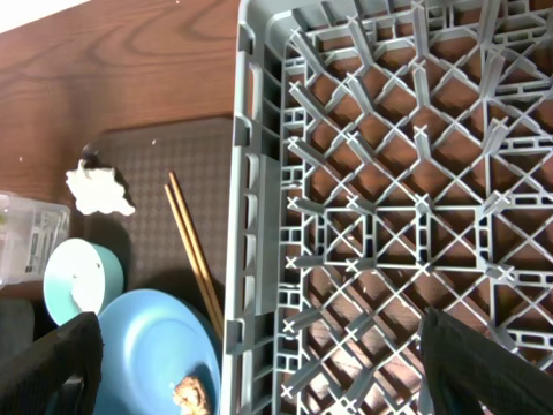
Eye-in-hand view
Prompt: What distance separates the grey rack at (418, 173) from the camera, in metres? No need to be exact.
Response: 0.37 metres

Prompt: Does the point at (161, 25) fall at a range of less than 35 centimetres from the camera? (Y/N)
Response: N

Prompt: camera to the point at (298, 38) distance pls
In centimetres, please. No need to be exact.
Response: 38 centimetres

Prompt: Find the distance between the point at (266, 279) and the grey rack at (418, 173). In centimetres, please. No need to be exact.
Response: 18 centimetres

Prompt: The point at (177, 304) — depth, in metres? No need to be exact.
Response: 0.43 metres

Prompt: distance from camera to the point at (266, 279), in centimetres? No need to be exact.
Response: 39 centimetres

